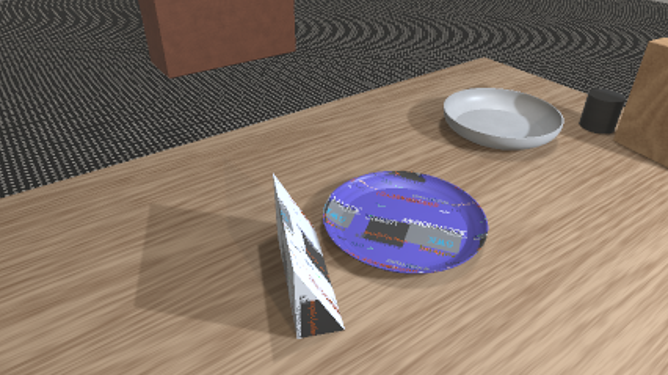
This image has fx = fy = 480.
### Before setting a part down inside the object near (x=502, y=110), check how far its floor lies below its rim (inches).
1

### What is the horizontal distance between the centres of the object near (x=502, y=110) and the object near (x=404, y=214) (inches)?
9

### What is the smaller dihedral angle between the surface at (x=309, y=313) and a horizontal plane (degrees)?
90

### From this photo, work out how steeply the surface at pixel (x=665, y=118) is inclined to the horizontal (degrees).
90

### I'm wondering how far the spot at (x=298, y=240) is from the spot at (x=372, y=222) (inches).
4

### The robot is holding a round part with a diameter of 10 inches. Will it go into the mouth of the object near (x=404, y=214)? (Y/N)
N.

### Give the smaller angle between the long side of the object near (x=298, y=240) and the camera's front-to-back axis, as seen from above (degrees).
13

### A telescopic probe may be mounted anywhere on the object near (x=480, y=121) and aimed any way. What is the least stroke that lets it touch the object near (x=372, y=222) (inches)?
4

